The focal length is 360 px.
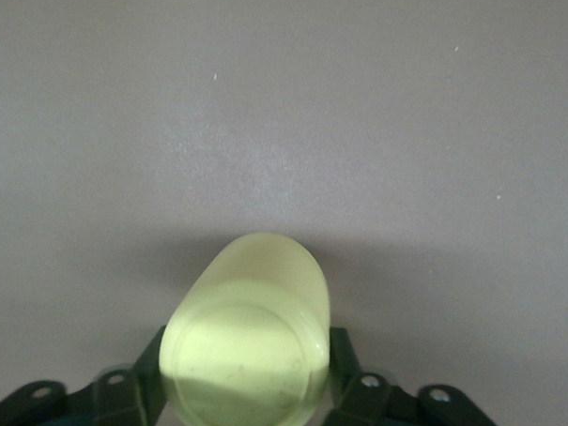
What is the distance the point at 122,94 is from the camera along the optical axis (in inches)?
7.82

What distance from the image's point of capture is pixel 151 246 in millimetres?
197

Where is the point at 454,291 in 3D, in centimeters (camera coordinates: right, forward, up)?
(9.1, 19.2, -4.2)

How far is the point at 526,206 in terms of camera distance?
19.2 cm

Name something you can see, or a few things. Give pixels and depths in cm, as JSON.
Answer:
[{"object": "yellow cup", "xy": [250, 348], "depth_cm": 11.4}]

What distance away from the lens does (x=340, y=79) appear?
0.641 feet

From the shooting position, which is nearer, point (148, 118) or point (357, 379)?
point (357, 379)

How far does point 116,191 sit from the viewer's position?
0.20 m

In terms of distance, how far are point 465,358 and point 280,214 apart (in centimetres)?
12.5

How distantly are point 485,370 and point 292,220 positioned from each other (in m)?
0.13

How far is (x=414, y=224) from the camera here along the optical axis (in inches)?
7.62

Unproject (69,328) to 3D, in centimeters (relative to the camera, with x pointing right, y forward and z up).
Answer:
(-11.9, 19.8, -6.4)

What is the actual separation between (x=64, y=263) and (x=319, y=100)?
0.17m

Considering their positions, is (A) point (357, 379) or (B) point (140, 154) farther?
(B) point (140, 154)

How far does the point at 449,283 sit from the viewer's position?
19.3 cm

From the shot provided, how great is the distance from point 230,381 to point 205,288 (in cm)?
3.0

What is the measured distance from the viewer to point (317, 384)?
0.12 metres

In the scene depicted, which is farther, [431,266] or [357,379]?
[431,266]
